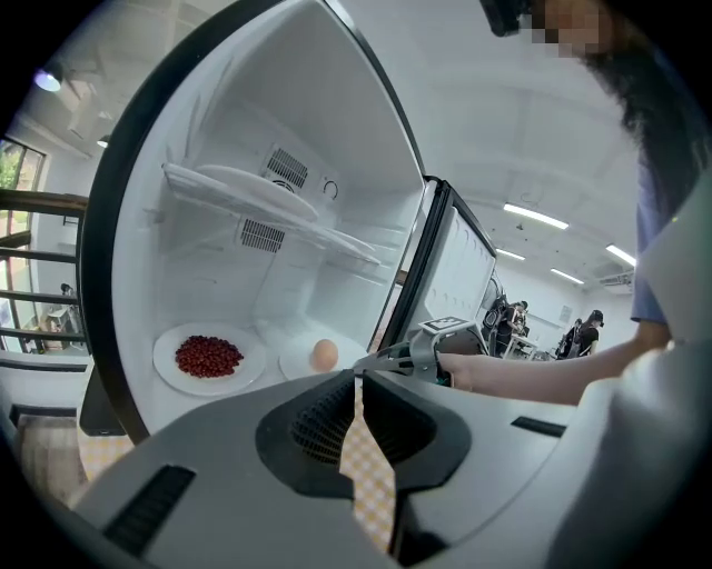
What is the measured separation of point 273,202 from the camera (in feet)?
0.441

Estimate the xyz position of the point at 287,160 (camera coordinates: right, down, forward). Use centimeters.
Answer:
(-13.8, -25.0, 27.2)

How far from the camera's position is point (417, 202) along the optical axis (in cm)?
33.1

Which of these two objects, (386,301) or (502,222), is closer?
(386,301)

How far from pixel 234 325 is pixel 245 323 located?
30mm

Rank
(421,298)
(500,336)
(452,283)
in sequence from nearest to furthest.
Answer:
(421,298)
(452,283)
(500,336)

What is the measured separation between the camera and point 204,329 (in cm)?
20.8

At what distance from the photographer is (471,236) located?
1.345 ft

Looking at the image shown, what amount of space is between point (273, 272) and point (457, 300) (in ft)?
1.624

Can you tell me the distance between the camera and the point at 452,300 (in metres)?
0.434

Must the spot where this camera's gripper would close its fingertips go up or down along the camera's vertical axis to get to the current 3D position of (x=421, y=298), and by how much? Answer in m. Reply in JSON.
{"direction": "up", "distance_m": 0.028}

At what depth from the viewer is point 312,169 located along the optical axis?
322mm

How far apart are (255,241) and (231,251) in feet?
0.162

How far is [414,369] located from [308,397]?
0.526 ft

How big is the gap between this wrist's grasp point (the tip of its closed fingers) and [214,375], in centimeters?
19.2

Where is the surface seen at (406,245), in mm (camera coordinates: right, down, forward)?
(104, -88, 342)

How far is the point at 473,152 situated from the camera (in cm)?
214.2

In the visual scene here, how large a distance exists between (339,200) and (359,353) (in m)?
0.390

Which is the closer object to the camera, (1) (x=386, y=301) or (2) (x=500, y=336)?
(1) (x=386, y=301)

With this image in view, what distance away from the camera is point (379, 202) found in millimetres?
373

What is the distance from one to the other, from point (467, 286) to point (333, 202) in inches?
18.04

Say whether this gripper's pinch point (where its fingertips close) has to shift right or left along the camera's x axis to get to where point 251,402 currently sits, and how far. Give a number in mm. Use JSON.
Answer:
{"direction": "left", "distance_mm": 56}

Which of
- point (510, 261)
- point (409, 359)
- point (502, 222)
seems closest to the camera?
point (409, 359)

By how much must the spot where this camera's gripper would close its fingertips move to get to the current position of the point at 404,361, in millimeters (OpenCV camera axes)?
(53, 46, 96)

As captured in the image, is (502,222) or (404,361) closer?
(404,361)

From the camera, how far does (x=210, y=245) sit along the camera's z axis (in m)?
0.223

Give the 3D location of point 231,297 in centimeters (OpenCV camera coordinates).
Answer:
(-24.1, 2.1, 28.0)
